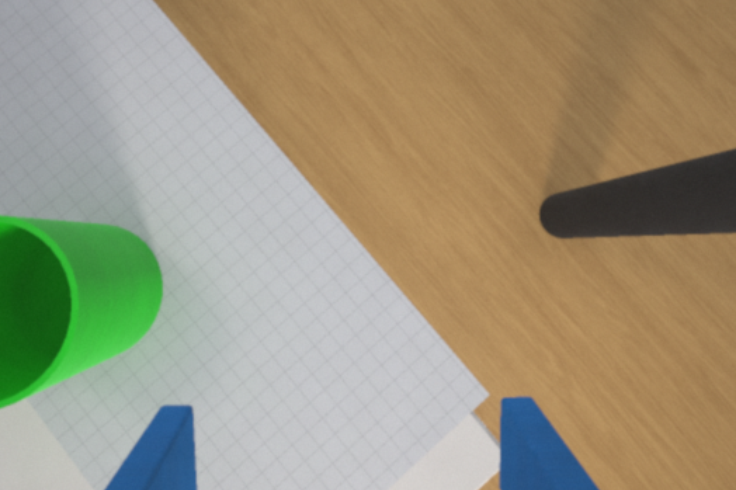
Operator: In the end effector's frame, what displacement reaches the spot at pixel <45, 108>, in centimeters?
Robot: 19.7 centimetres left, 10.0 centimetres up and 20.4 centimetres forward
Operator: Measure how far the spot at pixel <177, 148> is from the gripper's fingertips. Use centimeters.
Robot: 23.7 centimetres
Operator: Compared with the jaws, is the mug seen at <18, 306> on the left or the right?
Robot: Left
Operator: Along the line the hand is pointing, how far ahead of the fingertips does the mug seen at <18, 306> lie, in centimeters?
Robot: 16.2 centimetres
